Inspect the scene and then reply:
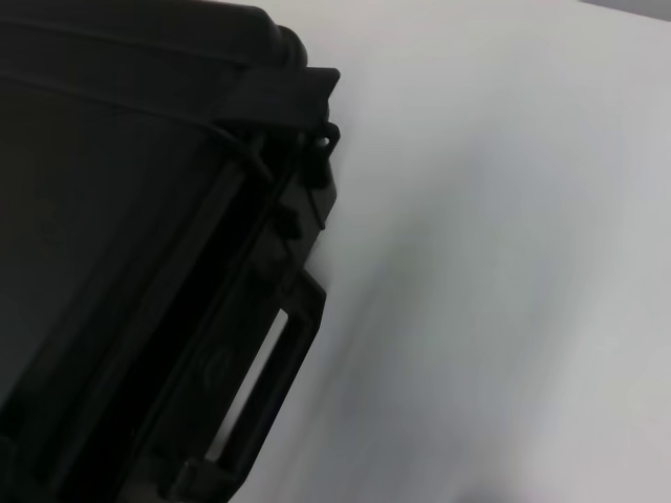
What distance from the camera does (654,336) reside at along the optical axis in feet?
1.12

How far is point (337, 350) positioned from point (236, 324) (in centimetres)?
7.7

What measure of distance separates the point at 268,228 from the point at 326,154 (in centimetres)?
4.4

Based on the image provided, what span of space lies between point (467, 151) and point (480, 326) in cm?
10.4

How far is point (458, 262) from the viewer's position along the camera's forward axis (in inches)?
14.32

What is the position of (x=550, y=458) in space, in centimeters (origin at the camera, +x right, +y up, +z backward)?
(11.6, -10.6, -32.8)

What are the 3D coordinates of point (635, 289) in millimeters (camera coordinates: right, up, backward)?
(169, -23, -349)

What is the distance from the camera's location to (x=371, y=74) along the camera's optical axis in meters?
0.41

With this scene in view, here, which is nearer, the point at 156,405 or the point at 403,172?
the point at 156,405

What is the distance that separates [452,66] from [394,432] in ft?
0.73

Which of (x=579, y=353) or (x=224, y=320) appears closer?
(x=224, y=320)

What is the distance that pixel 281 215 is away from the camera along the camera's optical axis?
0.973ft

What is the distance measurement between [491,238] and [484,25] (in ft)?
0.46

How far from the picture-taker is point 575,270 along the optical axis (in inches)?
14.00

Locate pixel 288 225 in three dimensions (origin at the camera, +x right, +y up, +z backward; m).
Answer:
(-0.014, 0.009, -0.307)

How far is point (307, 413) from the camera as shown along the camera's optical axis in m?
0.35

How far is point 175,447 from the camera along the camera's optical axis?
291 mm

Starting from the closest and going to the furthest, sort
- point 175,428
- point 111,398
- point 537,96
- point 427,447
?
point 111,398 < point 175,428 < point 427,447 < point 537,96

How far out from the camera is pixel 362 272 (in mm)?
369

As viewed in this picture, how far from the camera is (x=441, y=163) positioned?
383mm

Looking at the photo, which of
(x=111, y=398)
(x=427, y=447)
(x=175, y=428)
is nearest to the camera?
(x=111, y=398)

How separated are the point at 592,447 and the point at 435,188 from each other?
159mm

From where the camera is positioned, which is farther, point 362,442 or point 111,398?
point 362,442
